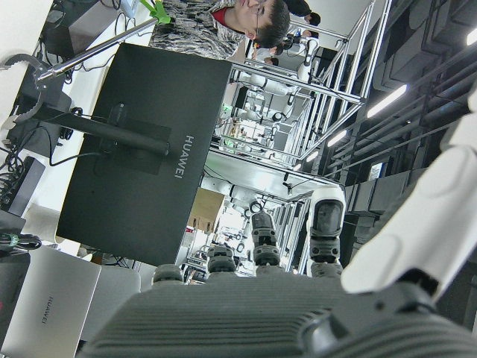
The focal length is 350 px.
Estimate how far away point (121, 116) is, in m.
0.864
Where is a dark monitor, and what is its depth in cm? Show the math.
Pixel: (130, 199)
Opposite edges: (112, 253), (174, 52)
Span in pixels = sqrt((174 - 112)**2 + (253 - 52)**2) = 210 px
Physical span ~ 53.3 cm
Distance = focal length * physical span / span in pixels = 350 * 53.3 / 210 = 88.8 cm
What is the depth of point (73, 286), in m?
0.924
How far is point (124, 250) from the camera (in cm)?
83.8
